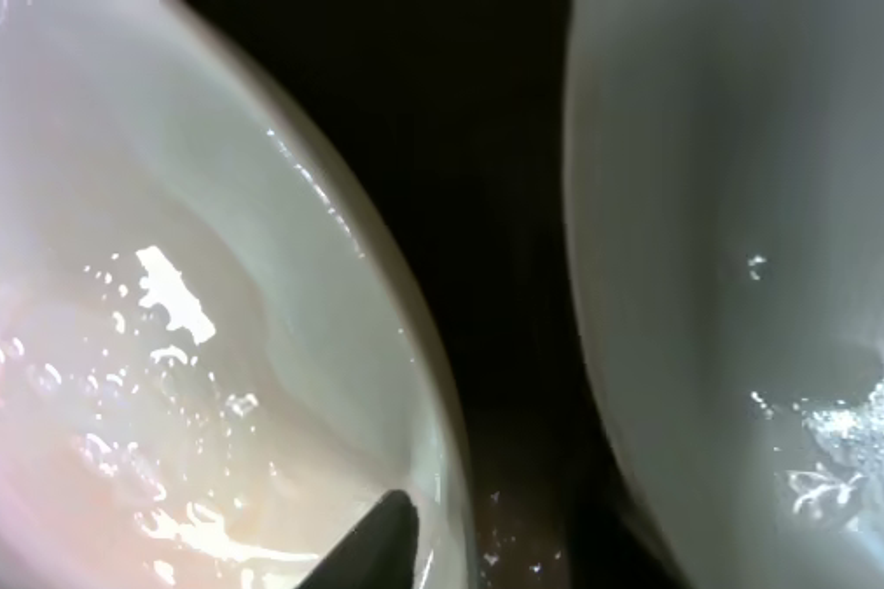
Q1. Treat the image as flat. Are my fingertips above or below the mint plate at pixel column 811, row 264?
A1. The fingertips appear below the mint plate at pixel column 811, row 264 in the image.

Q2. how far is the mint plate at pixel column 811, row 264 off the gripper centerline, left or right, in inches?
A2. Probably 1.7 inches to the right.

